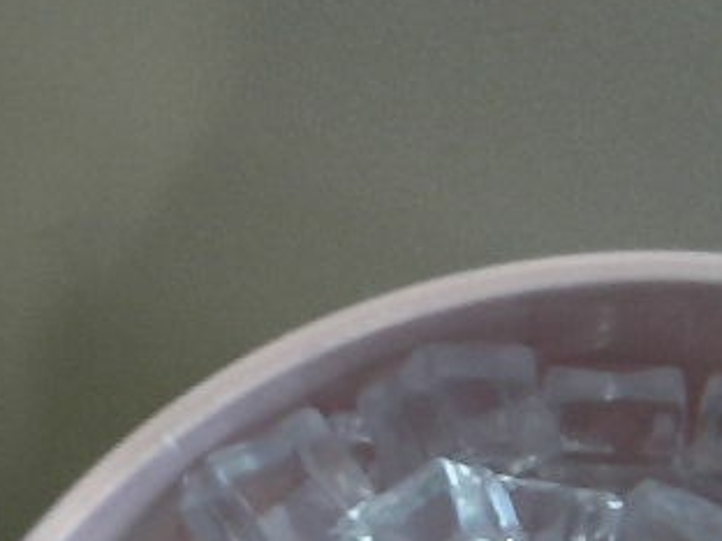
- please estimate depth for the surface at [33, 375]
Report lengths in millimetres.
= 221
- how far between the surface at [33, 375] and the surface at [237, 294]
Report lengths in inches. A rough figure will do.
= 2
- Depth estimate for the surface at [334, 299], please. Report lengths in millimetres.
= 225
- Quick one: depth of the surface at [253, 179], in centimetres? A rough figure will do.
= 22
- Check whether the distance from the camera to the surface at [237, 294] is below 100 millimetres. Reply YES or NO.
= NO
